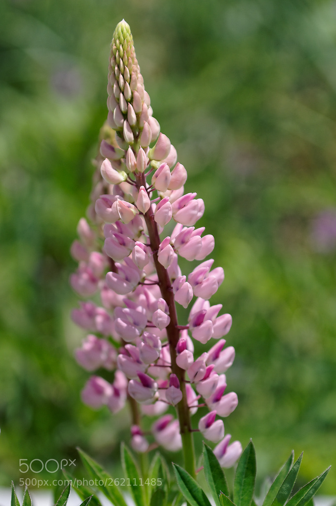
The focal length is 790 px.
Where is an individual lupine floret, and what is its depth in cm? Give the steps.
Pixel: (168, 433)
Edge pixels: (160, 418), (176, 451)
Size in pixels = sqrt((176 - 160)^2 + (451 - 418)^2) = 37 px
True size: about 1.5 cm
Distance = focal length * true size / size in pixels = 790 * 1.5 / 37 = 32.0 cm
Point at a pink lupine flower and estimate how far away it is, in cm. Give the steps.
Pixel: (96, 354)
Edge pixels: (75, 349), (116, 358)
Size in pixels = sqrt((116 - 75)^2 + (358 - 349)^2) = 42 px
True size: about 1.8 cm
Distance = focal length * true size / size in pixels = 790 * 1.8 / 42 = 33.9 cm
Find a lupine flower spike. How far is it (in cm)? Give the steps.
Pixel: (148, 278)
Edge pixels: (119, 23), (190, 473)
Size in pixels = sqrt((190 - 119)^2 + (473 - 23)^2) = 456 px
True size: about 16.8 cm
Distance = focal length * true size / size in pixels = 790 * 16.8 / 456 = 29.1 cm
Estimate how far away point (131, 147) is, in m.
0.29
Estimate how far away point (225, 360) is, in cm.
30.0
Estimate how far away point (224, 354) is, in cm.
30.1
